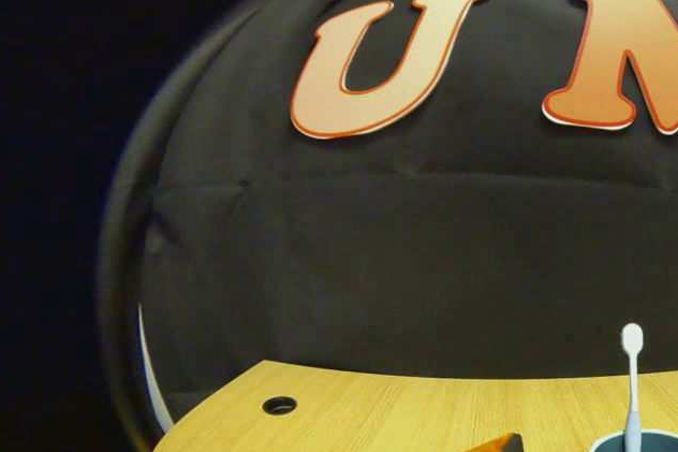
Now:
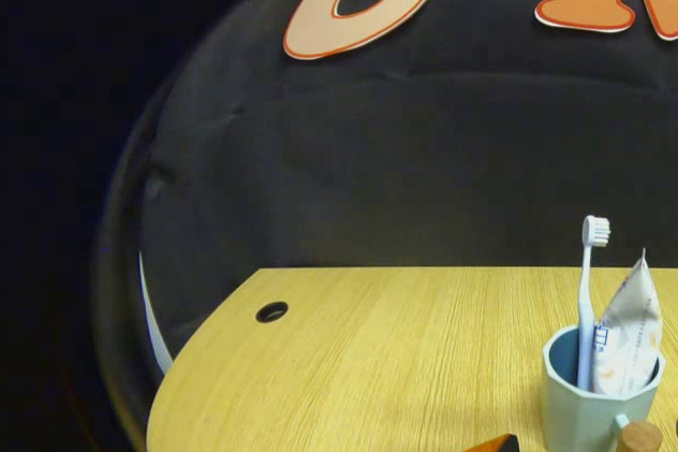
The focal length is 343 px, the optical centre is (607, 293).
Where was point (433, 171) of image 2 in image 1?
[448, 277]
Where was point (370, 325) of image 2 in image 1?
[387, 433]
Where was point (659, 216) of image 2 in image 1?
[676, 319]
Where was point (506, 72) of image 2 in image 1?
[518, 177]
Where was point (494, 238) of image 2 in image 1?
[510, 348]
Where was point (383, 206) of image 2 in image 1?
[395, 310]
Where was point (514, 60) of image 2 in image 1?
[525, 164]
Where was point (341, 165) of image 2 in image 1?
[352, 263]
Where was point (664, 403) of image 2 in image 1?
out of view
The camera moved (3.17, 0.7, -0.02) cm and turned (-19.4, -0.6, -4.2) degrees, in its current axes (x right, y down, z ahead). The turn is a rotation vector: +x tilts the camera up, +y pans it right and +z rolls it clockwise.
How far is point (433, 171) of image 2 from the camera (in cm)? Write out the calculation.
Match in image 1: (448, 277)
Lens distortion: too large to triangulate
Estimated depth: about 39.4 cm
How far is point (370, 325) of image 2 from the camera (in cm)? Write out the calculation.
Match in image 1: (387, 433)
Lens distortion: too large to triangulate
Estimated depth: about 34.1 cm
